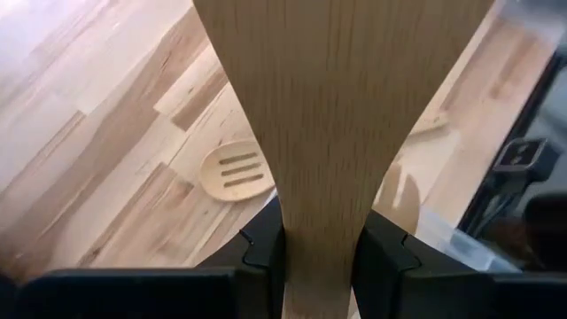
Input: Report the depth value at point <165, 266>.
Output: roughly 0.292m
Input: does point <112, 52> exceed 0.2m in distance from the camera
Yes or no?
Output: yes
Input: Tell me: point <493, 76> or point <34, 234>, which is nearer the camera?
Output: point <34, 234>
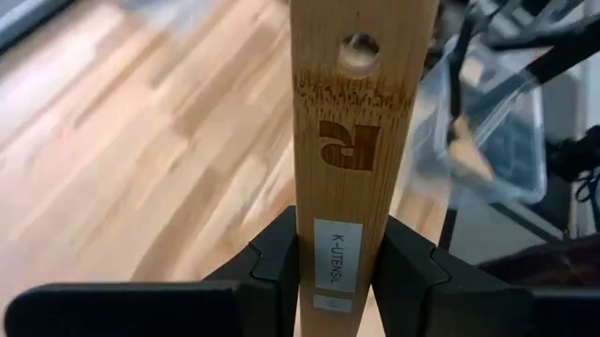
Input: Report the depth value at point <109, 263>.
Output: roughly 0.379m
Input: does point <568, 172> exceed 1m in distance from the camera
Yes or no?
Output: no
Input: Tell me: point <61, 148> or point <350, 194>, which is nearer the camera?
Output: point <350, 194>
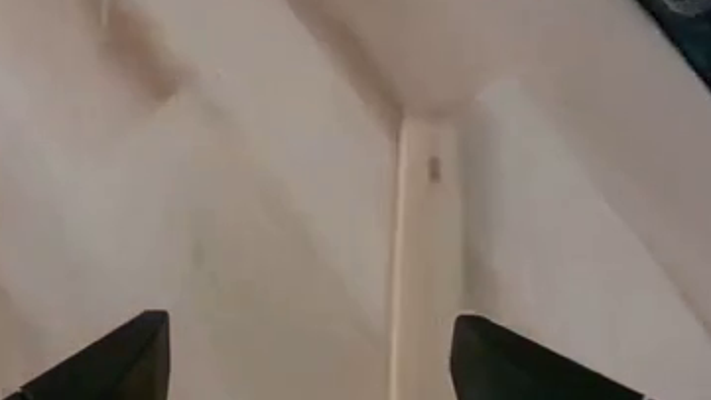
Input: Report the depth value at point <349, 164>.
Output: roughly 0.208m
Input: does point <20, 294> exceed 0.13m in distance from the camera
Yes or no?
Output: yes
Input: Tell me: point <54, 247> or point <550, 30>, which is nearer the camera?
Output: point <54, 247>
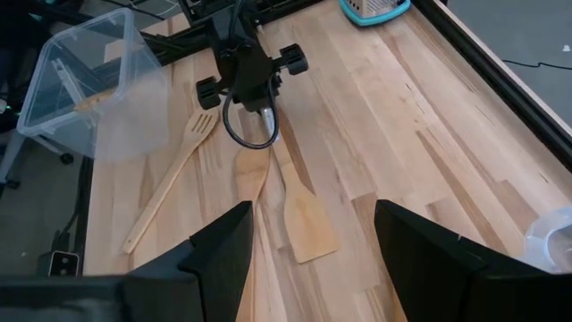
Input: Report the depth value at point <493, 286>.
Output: roughly 0.053m
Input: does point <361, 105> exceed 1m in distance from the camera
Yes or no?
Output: no
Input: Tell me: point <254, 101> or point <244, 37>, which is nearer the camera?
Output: point <244, 37>
